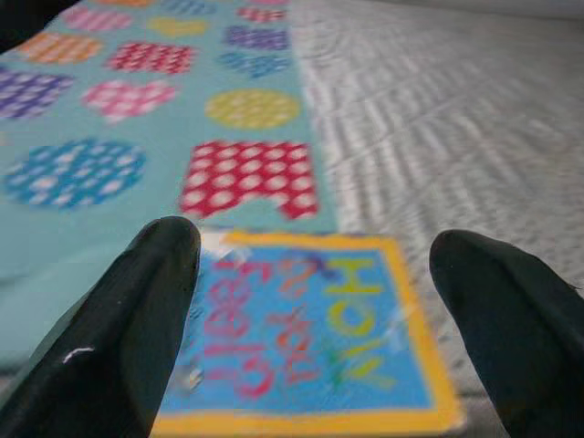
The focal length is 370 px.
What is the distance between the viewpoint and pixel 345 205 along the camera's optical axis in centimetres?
38.2

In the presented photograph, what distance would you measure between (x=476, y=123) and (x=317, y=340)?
1.548ft

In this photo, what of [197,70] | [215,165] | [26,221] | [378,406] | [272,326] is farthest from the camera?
[197,70]

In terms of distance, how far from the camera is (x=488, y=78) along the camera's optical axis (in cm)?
74.5

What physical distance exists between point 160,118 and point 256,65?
0.255 m

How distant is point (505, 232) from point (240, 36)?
2.143 feet

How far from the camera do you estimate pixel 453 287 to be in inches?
3.60

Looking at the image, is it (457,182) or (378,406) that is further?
(457,182)

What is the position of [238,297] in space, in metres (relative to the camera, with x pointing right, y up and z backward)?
(-0.041, -0.057, -0.267)

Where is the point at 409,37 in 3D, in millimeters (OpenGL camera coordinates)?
(279, 445, -913)

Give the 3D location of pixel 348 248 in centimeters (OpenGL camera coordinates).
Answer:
(4.5, -2.6, -32.0)

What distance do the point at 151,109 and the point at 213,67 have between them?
183mm

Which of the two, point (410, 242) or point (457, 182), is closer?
point (410, 242)

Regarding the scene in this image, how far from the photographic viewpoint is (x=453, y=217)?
1.265 feet

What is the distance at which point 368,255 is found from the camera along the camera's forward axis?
0.316 meters

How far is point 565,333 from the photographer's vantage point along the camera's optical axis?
5.9 centimetres

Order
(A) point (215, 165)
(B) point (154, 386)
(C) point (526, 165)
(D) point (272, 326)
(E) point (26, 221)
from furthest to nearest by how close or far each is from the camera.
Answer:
(C) point (526, 165)
(A) point (215, 165)
(E) point (26, 221)
(D) point (272, 326)
(B) point (154, 386)

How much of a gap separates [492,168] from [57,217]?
0.486 meters

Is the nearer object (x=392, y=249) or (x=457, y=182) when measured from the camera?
(x=392, y=249)

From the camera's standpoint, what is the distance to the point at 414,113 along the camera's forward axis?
0.573m

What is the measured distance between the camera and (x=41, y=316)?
0.239 metres

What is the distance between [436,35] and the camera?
968 mm

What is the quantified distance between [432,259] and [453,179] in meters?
0.373
